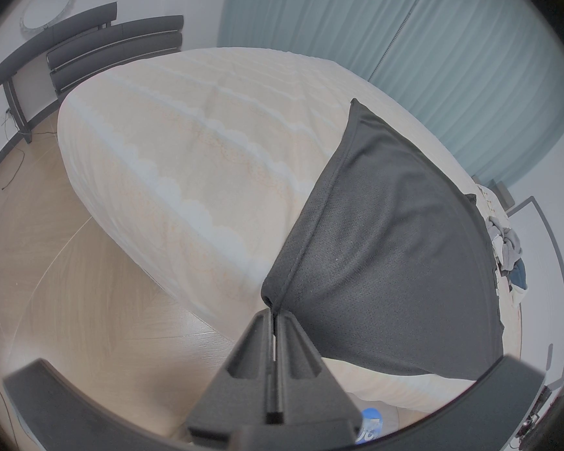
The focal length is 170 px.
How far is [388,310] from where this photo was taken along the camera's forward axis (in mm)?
107

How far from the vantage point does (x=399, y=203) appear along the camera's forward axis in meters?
0.155

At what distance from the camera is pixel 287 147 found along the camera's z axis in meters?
0.156

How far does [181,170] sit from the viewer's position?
0.357 ft

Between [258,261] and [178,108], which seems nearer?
[258,261]

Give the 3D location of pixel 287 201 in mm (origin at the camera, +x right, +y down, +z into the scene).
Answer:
(4, -18, 126)

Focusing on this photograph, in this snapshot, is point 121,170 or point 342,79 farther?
point 342,79

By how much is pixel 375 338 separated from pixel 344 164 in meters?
0.150

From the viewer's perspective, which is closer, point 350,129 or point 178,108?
point 178,108

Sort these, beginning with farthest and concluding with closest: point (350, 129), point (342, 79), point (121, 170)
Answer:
point (342, 79)
point (350, 129)
point (121, 170)

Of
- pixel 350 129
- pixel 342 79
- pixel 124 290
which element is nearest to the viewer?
pixel 350 129

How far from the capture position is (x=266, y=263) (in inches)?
4.09

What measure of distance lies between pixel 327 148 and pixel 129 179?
0.640 ft

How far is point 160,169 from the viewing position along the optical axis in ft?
0.343

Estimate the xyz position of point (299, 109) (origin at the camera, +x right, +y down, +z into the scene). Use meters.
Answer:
(0.026, -0.161, 0.207)

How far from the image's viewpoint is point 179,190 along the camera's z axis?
10.3cm

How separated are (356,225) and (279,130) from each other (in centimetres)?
12.5

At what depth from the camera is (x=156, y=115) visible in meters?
0.125

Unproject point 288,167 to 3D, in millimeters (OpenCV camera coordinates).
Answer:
(6, -50, 143)

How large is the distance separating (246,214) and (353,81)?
32.02 inches

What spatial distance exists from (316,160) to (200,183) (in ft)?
0.368

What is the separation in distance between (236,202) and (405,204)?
17.1cm

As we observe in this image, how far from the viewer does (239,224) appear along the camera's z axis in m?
0.107
